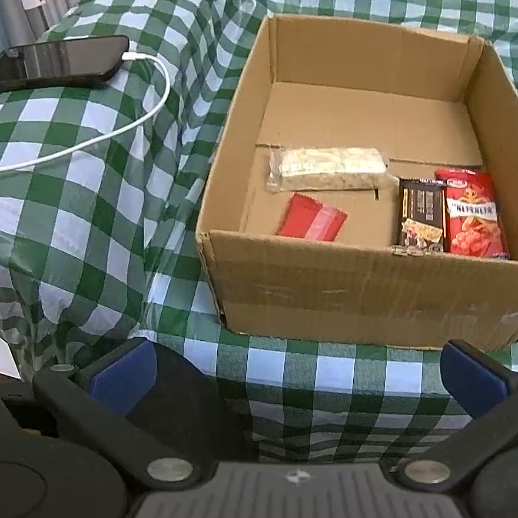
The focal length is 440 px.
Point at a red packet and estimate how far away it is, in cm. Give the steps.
Position in the image: (308, 218)
Edges: (285, 212), (337, 233)
Span in the image = √((337 - 285)² + (233 - 212)²) = 56 px
Real span ≈ 5.0 cm
Depth = focal length · real span / span in the image = 440 · 5.0 / 56 = 39.3 cm
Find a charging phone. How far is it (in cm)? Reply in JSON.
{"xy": [86, 62], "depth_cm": 34.6}
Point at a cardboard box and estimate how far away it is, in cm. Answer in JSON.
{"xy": [432, 99], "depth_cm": 53.3}
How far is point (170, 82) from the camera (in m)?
0.435
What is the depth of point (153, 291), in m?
0.387
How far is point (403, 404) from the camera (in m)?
0.350
